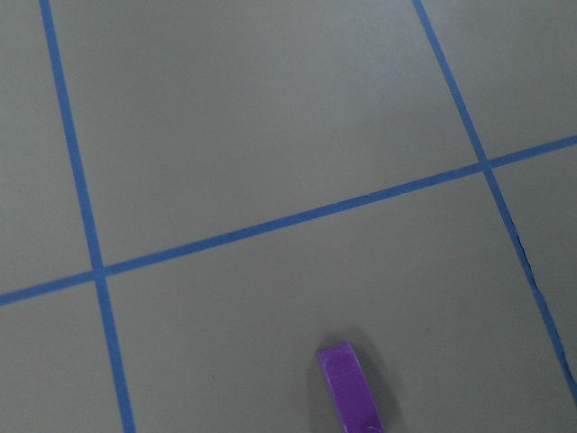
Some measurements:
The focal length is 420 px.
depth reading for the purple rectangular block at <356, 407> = 35 centimetres
